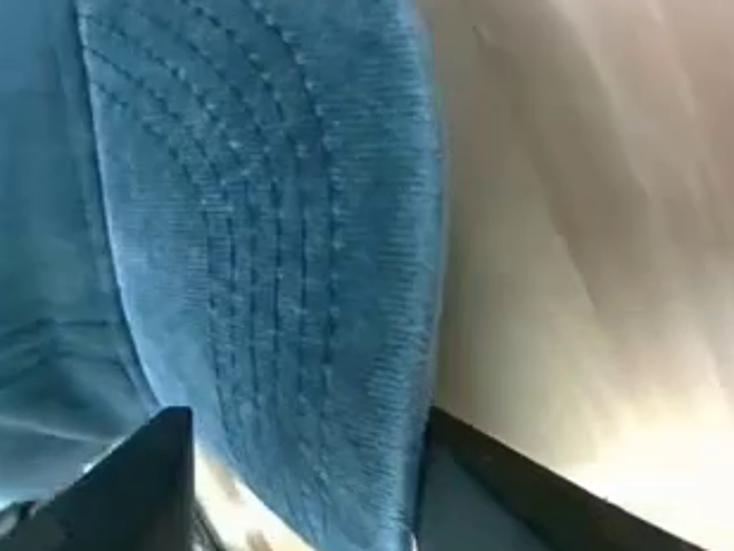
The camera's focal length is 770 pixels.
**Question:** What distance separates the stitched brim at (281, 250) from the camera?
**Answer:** It's 0.112 m away.

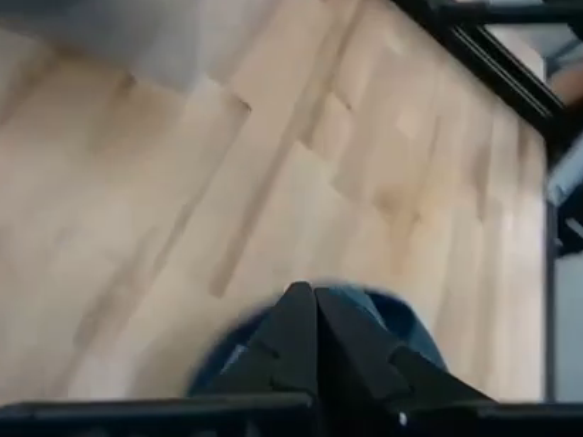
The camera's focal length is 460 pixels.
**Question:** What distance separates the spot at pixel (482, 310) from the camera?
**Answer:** It's 0.427 m away.

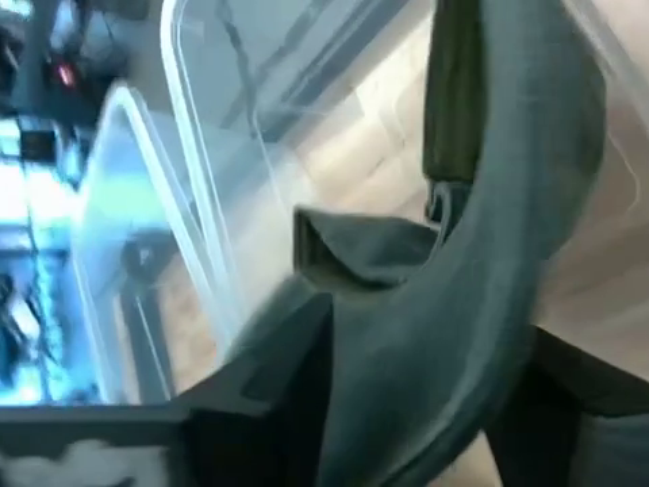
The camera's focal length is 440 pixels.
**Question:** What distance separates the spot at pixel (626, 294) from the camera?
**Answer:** It's 0.210 m away.

